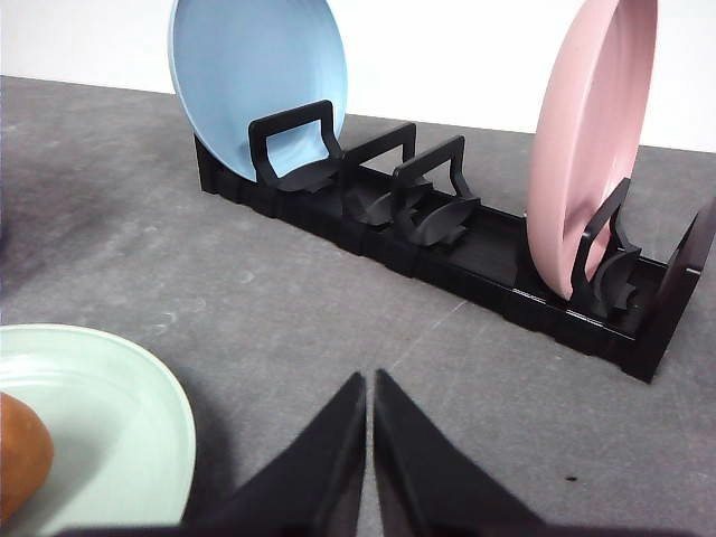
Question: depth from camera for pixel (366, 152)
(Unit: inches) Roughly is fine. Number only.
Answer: 16

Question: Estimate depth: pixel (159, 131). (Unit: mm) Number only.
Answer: 618

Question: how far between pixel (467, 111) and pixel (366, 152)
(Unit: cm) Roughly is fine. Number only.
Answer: 32

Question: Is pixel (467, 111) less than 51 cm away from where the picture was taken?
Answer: no

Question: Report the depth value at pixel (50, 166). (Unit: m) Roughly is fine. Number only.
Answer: 0.51

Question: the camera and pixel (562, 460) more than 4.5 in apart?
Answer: yes

